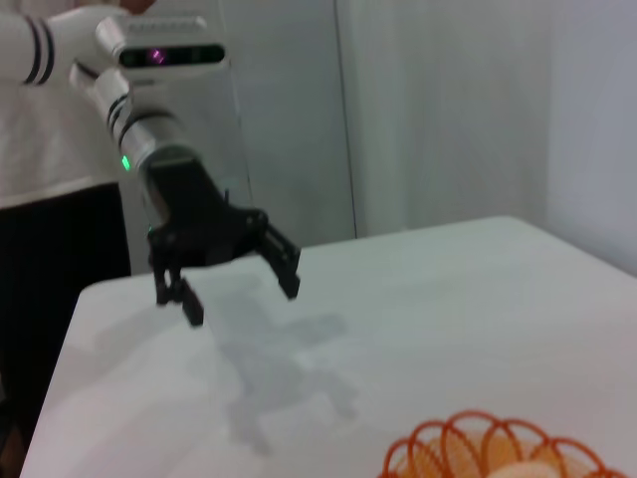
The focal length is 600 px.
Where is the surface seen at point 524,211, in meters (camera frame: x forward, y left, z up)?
(1.005, -0.330, 0.048)

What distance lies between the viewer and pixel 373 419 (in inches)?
18.82

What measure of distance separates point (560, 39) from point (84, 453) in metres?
0.75

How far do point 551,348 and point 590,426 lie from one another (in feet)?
0.38

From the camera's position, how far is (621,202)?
736 mm

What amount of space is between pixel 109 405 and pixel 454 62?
940 mm

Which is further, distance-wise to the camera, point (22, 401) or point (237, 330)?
point (22, 401)

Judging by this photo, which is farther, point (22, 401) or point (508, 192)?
point (22, 401)

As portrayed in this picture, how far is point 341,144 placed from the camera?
209.8 centimetres

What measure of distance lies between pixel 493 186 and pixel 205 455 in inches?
31.81

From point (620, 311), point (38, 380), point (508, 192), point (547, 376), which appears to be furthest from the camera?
point (38, 380)

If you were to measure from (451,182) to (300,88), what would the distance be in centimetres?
89.0

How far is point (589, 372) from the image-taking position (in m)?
0.52

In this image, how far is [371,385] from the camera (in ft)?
1.71

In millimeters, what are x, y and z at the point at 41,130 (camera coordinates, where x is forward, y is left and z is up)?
(1115, 520, 201)

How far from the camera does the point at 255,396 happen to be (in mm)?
518

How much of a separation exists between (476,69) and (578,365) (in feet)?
2.35

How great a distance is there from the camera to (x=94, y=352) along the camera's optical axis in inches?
24.03

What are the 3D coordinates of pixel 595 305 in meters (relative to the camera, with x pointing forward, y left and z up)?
(0.638, -0.284, -0.068)

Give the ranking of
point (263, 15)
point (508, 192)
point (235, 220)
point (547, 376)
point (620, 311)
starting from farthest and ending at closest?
point (263, 15) → point (508, 192) → point (620, 311) → point (547, 376) → point (235, 220)

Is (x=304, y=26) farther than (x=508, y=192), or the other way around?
(x=304, y=26)

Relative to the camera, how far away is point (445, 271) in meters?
0.74

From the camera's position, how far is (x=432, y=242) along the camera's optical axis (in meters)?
0.84
